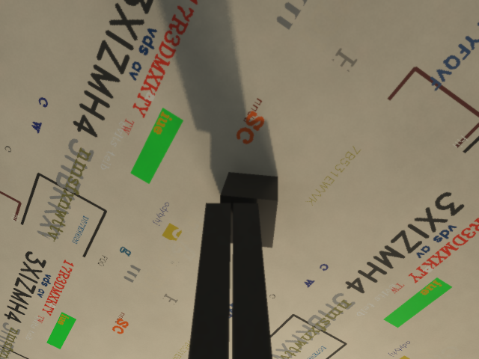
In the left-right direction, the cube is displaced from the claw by 1.0 cm to the right.
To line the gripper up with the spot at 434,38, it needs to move 8.3 cm to the right.
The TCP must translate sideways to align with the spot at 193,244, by 2.4 cm to the left.
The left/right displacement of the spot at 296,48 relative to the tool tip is 2.8 cm to the right.
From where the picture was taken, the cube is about 14.1 cm away.
